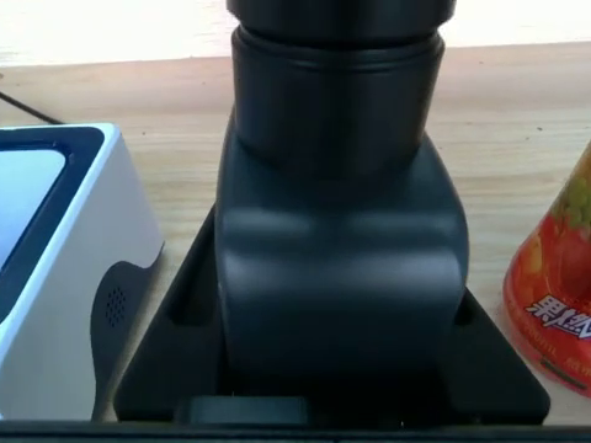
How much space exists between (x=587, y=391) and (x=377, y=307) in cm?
12.2

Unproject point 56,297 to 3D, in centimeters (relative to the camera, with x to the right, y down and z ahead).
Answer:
(-6.7, 2.1, 11.1)

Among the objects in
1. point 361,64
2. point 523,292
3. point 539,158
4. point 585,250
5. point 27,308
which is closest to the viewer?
point 361,64

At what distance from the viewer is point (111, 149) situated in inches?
5.76

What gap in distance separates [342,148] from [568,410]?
13.9 cm

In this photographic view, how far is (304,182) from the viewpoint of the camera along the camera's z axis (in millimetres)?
63

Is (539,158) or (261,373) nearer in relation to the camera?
(261,373)

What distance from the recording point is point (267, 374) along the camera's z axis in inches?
2.81

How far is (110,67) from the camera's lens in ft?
1.32

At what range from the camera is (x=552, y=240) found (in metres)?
0.14

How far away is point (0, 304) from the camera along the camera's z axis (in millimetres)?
100

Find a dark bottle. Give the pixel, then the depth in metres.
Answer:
[335,246], 0.059 metres

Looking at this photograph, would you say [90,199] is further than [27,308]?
Yes

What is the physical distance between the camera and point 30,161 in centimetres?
14.4

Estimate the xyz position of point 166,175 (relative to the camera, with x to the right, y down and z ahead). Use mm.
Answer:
(-82, -29, 256)

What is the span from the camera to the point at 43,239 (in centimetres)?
11.5

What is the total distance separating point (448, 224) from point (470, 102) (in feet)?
0.90

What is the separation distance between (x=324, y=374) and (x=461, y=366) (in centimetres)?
2.5
